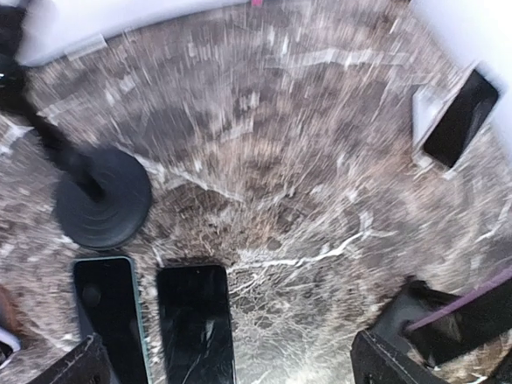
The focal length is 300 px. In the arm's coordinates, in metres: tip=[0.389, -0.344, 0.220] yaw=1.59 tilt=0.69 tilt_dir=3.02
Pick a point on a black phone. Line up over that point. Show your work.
Black phone: pixel (453, 134)
Where the gripper would land: (207, 302)
Gap right in the image: about 0.312 m
Gap up in the image: about 0.181 m
Image right, in the arm's axes = (cos(yaw), sin(yaw)) = (cos(1.59), sin(1.59)) = (-0.019, 1.000)
Image up, in the arm's axes = (-sin(yaw), cos(yaw)) = (-1.000, -0.019)
Move = gap right * image right + gap up * image up = 0.312 * (-0.019, 1.000) + 0.181 * (-1.000, -0.019) = (-0.187, 0.309) m
Goal = tip + move = (0.389, -0.344) + (-0.187, 0.309) = (0.202, -0.035) m
Distance to move = sqrt((-0.187)^2 + 0.309^2) = 0.361 m
Lined up already (within 0.02 m)? 0.361 >= 0.02, so no
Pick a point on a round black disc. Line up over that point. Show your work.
Round black disc: pixel (103, 225)
Where the gripper would land: (207, 302)
Gap right in the image: about -0.106 m
Gap up in the image: about 0.075 m
Image right, in the arm's axes = (cos(yaw), sin(yaw)) = (cos(1.59), sin(1.59)) = (-0.019, 1.000)
Image up, in the arm's axes = (-sin(yaw), cos(yaw)) = (-1.000, -0.019)
Move = gap right * image right + gap up * image up = -0.106 * (-0.019, 1.000) + 0.075 * (-1.000, -0.019) = (-0.073, -0.107) m
Goal = tip + move = (0.389, -0.344) + (-0.073, -0.107) = (0.316, -0.451) m
Distance to move = sqrt((-0.073)^2 + (-0.107)^2) = 0.130 m
Lined up already (within 0.02 m)? 0.130 >= 0.02, so no
